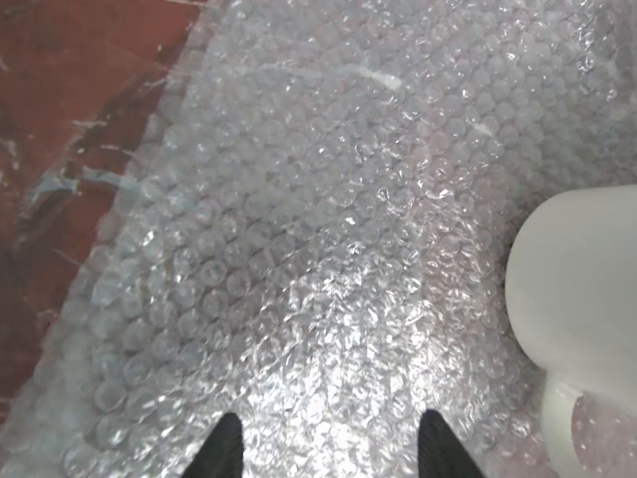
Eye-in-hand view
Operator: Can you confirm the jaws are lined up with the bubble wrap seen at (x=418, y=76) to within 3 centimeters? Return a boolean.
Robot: False
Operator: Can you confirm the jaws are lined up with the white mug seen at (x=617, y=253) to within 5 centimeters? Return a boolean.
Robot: False
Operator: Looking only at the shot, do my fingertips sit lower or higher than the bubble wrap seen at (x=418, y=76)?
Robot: The fingertips are lower in the shot.
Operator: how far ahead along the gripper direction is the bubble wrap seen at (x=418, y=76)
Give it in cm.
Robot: About 12.4 centimeters, forward only.
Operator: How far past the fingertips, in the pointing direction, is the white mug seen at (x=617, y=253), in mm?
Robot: Roughly 46 millimeters ahead of the tips.
